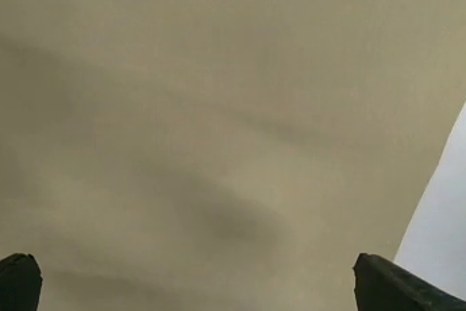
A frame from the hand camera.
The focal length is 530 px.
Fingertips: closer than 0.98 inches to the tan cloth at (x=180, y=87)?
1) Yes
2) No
2)
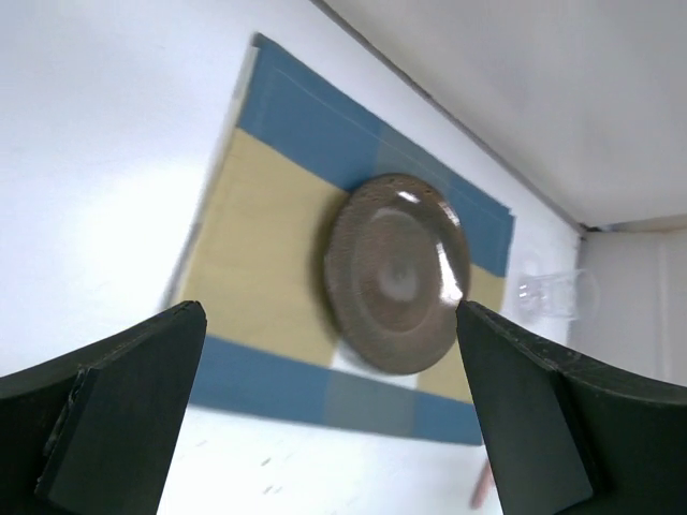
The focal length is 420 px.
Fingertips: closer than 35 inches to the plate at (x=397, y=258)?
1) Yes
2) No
1)
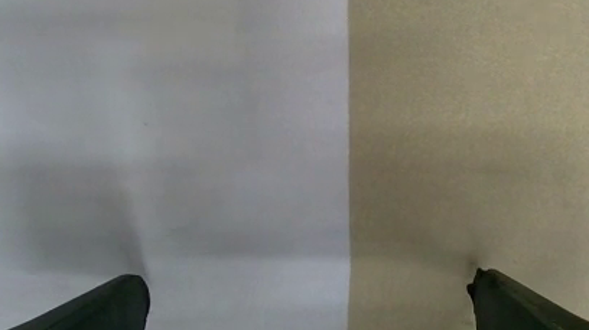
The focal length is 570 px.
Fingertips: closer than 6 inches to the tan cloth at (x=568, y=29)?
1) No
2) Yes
2)
